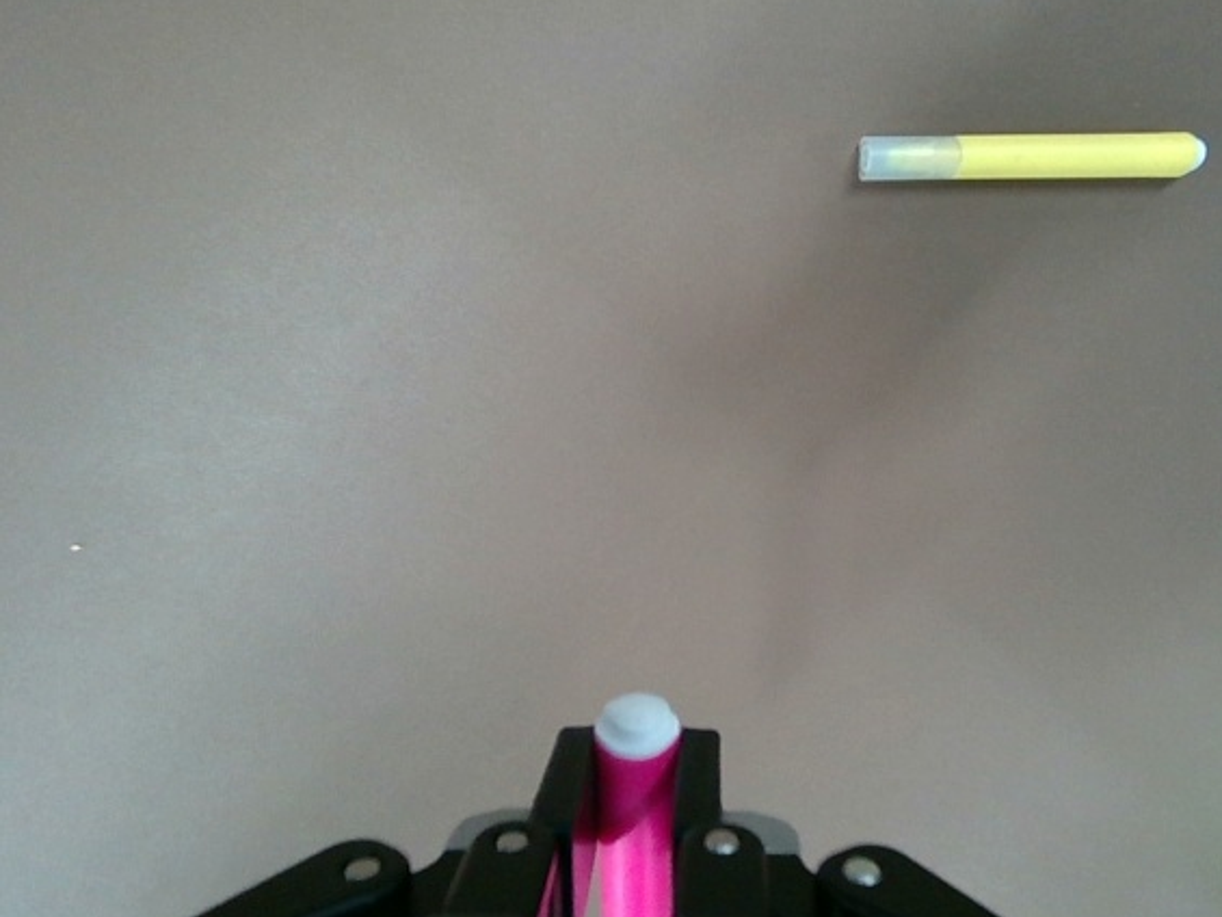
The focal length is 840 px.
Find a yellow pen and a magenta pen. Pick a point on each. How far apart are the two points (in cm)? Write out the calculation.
Yellow pen: pixel (1030, 158), depth ≈ 30.9 cm
Magenta pen: pixel (632, 842), depth ≈ 14.2 cm
Offset across the image ≈ 22.6 cm
Depth offset = 30.9 - 14.2 = 16.7 cm
Straight-line distance = √(offset across the image² + depth offset²) = √(22.6² + 16.7²) = 28.1 cm
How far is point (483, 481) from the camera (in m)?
0.34
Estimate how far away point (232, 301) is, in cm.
30.9
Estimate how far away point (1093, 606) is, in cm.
39.1
